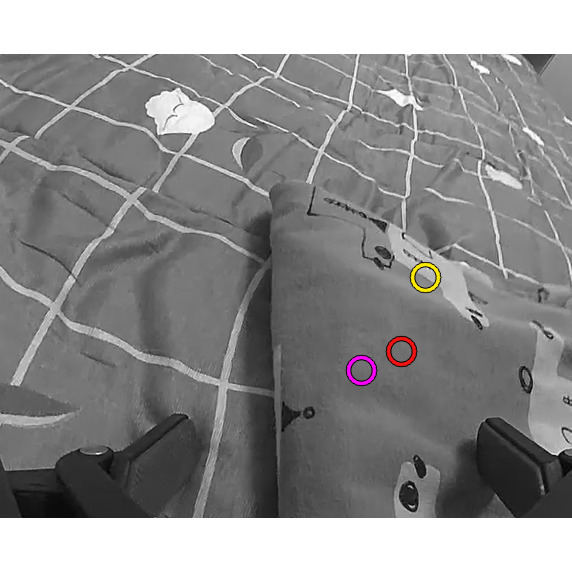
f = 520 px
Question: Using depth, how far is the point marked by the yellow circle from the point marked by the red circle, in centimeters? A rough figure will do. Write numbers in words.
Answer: Four centimetres.

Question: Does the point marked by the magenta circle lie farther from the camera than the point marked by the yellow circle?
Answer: Nope.

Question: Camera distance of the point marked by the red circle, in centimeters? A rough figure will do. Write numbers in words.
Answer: Sixteen centimetres.

